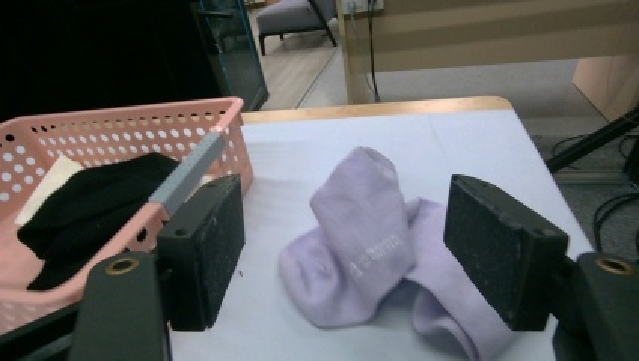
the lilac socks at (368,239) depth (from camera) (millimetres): 194
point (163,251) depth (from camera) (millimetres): 69
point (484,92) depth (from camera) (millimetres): 1805
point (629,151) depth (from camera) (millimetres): 1238
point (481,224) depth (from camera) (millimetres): 86
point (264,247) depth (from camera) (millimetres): 255
